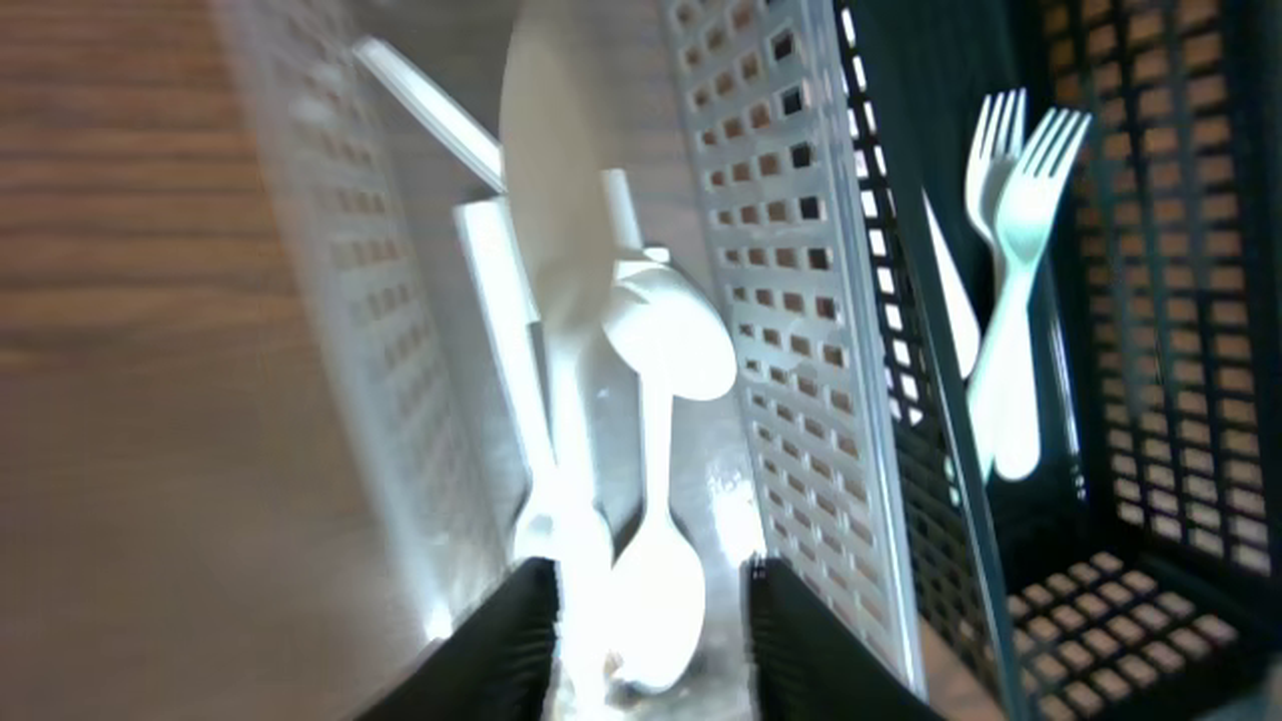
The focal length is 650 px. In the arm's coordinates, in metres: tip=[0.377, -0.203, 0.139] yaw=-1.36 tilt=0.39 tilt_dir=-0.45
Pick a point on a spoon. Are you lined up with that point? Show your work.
Spoon: pixel (666, 329)
Where the gripper would land: (542, 391)
Offset right in the picture ≈ 0.042 m
Offset up in the picture ≈ 0.024 m
Picture right, in the arm's axes = (cos(yaw), sin(yaw)) = (cos(-1.36), sin(-1.36)) = (0.209, -0.978)
Picture up, in the arm's axes = (-sin(yaw), cos(yaw)) = (0.978, 0.209)
Move = offset right · picture right + offset up · picture up = 0.042 · (0.209, -0.978) + 0.024 · (0.978, 0.209) = (0.032, -0.036) m
Goal = tip + move = (0.377, -0.203) + (0.032, -0.036) = (0.409, -0.239) m
Length of the move = √(0.032² + (-0.036)²) = 0.048 m
Lined up (within 0.02 m)? 0.048 ≥ 0.02, so no
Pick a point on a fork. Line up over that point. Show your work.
Fork: pixel (1038, 177)
Where the gripper would land: (542, 391)
Offset right in the picture ≈ 0.183 m
Offset up in the picture ≈ 0.081 m
Picture right, in the arm's axes = (cos(yaw), sin(yaw)) = (cos(-1.36), sin(-1.36)) = (0.209, -0.978)
Picture up, in the arm's axes = (-sin(yaw), cos(yaw)) = (0.978, 0.209)
Move = offset right · picture right + offset up · picture up = 0.183 · (0.209, -0.978) + 0.081 · (0.978, 0.209) = (0.117, -0.162) m
Goal = tip + move = (0.377, -0.203) + (0.117, -0.162) = (0.494, -0.365) m
Length of the move = √(0.117² + (-0.162)²) = 0.200 m
Already lined up (within 0.02 m)? 0.200 ≥ 0.02, so no
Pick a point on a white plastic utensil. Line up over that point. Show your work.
White plastic utensil: pixel (998, 129)
Where the gripper would land: (542, 391)
Offset right in the picture ≈ 0.174 m
Offset up in the picture ≈ 0.101 m
Picture right, in the arm's axes = (cos(yaw), sin(yaw)) = (cos(-1.36), sin(-1.36)) = (0.209, -0.978)
Picture up, in the arm's axes = (-sin(yaw), cos(yaw)) = (0.978, 0.209)
Move = offset right · picture right + offset up · picture up = 0.174 · (0.209, -0.978) + 0.101 · (0.978, 0.209) = (0.135, -0.149) m
Goal = tip + move = (0.377, -0.203) + (0.135, -0.149) = (0.512, -0.352) m
Length of the move = √(0.135² + (-0.149)²) = 0.201 m
Already lined up (within 0.02 m)? 0.201 ≥ 0.02, so no
